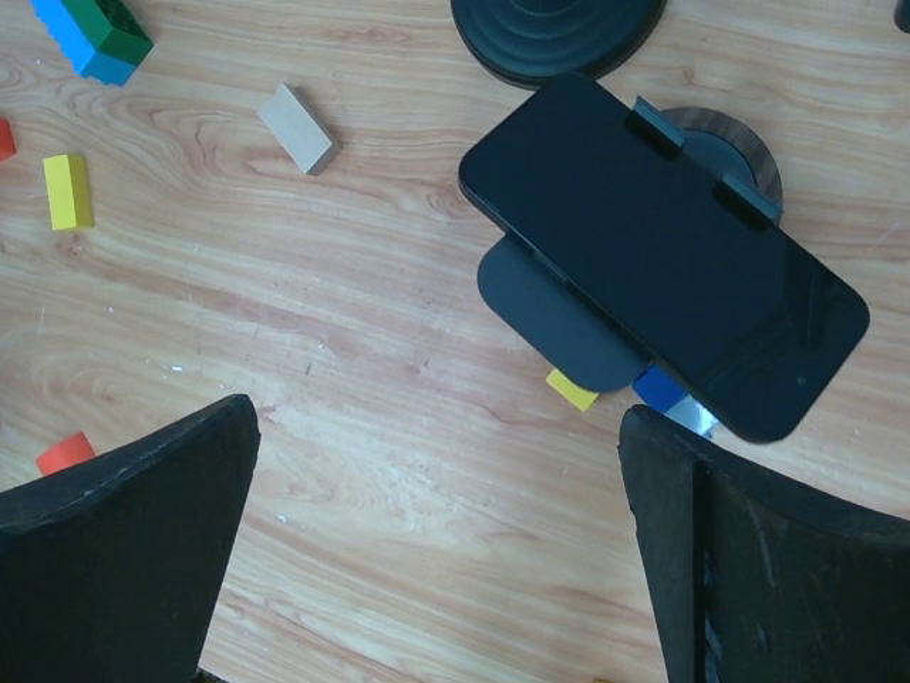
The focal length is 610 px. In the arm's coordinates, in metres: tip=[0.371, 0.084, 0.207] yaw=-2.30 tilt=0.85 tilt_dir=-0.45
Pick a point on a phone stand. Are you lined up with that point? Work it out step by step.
Phone stand: at (573, 335)
Going straight down, the gripper lands at: (559, 349)
Gap right in the image ≈ 0.023 m
Gap up in the image ≈ 0.014 m
Image right, in the arm's axes = (cos(yaw), sin(yaw)) = (cos(-2.30), sin(-2.30)) = (-0.666, -0.746)
Image up, in the arm's axes = (-sin(yaw), cos(yaw)) = (0.746, -0.666)
Move = gap right × image right + gap up × image up = 0.023 × (-0.666, -0.746) + 0.014 × (0.746, -0.666) = (-0.005, -0.026) m
New position = tip + move = (0.371, 0.084) + (-0.005, -0.026) = (0.366, 0.058) m
Length of the move = √((-0.005)² + (-0.026)²) = 0.026 m
Lined up (within 0.02 m)? 0.026 ≥ 0.02, so no
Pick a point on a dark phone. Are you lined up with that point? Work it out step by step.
Dark phone: at (711, 288)
Going straight down, the gripper lands at: (559, 349)
Gap right in the image ≈ 0.069 m
Gap up in the image ≈ 0.031 m
Image right, in the arm's axes = (cos(yaw), sin(yaw)) = (cos(-2.30), sin(-2.30)) = (-0.666, -0.746)
Image up, in the arm's axes = (-sin(yaw), cos(yaw)) = (0.746, -0.666)
Move = gap right × image right + gap up × image up = 0.069 × (-0.666, -0.746) + 0.031 × (0.746, -0.666) = (-0.023, -0.072) m
New position = tip + move = (0.371, 0.084) + (-0.023, -0.072) = (0.348, 0.012) m
Length of the move = √((-0.023)² + (-0.072)²) = 0.076 m
Lined up (within 0.02 m)? 0.076 ≥ 0.02, so no
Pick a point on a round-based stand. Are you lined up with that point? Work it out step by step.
Round-based stand: at (535, 39)
Going straight down, the gripper lands at: (559, 349)
Gap right in the image ≈ -0.008 m
Gap up in the image ≈ 0.156 m
Image right, in the arm's axes = (cos(yaw), sin(yaw)) = (cos(-2.30), sin(-2.30)) = (-0.666, -0.746)
Image up, in the arm's axes = (-sin(yaw), cos(yaw)) = (0.746, -0.666)
Move = gap right × image right + gap up × image up = -0.008 × (-0.666, -0.746) + 0.156 × (0.746, -0.666) = (0.122, -0.098) m
New position = tip + move = (0.371, 0.084) + (0.122, -0.098) = (0.493, -0.014) m
Length of the move = √(0.122² + (-0.098)²) = 0.156 m
Lined up (within 0.02 m)? 0.156 ≥ 0.02, so no
